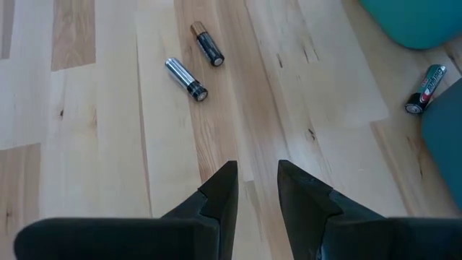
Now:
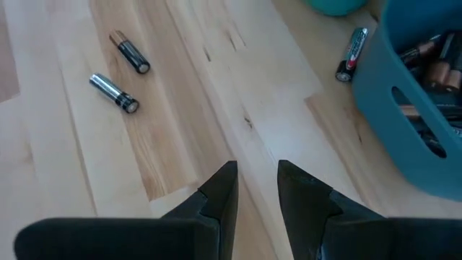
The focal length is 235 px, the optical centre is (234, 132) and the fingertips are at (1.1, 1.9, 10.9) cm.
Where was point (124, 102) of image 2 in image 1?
[196, 90]
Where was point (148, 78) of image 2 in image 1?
[220, 72]
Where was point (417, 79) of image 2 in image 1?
out of view
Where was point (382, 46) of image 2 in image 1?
out of view
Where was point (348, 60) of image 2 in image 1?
[422, 93]
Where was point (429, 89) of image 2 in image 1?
out of view
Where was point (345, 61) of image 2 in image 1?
[419, 93]
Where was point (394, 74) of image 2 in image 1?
out of view
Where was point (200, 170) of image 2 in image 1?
[257, 170]
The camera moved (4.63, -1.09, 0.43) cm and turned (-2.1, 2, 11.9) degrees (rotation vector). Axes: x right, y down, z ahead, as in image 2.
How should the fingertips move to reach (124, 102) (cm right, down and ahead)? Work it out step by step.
In image 1: (196, 90)
Lens distortion: small
Corrected for the turn = (196, 90) rotated by (2.1, -2, -11.9) degrees = (178, 91)
Parallax in x = 178 − 124 = 54 px
Pixels from centre = 178 − 234 = -56 px
Depth = (focal length × move right − pixels from centre × move ahead) ÷ parallax = (235 × 4.63 − (-56) × 0.43) ÷ 54 = (1088.05 − (-24.08)) ÷ 54 = 1112.13 ÷ 54 = 20.6 cm
Right of the camera = (x − centre x) × depth ÷ focal length = (124 − 234) × 20.6 ÷ 235 = -9.6 cm
Down from the camera = (y − centre y) × depth ÷ focal length = (102 − 132) × 20.6 ÷ 235 = -2.6 cm
From the fingertips = (right, down, depth) − fingertips = (-9.6, -2.6, 20.6) − (1.1, 1.9, 10.9) = (-10.7, -4.5, 9.7) cm
Between the fingers? no
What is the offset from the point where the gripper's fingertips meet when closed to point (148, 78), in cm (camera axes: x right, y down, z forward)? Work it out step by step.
In image 1: (220, 72)
Lens distortion: small
Corrected for the turn = (220, 72) rotated by (2.1, -2, -11.9) degrees = (198, 68)
Parallax in x = 198 − 148 = 50 px
Pixels from centre = 198 − 234 = -36 px
Depth = (focal length × move right − pixels from centre × move ahead) ÷ parallax = (235 × 4.63 − (-36) × 0.43) ÷ 50 = (1088.05 − (-15.48)) ÷ 50 = 1103.53 ÷ 50 = 22.1 cm
Right of the camera = (x − centre x) × depth ÷ focal length = (148 − 234) × 22.1 ÷ 235 = -8.1 cm
Down from the camera = (y − centre y) × depth ÷ focal length = (78 − 132) × 22.1 ÷ 235 = -5.1 cm
From the fingertips = (right, down, depth) − fingertips = (-8.1, -5.1, 22.1) − (1.1, 1.9, 10.9) = (-9.2, -7.0, 11.2) cm
Between the fingers? no
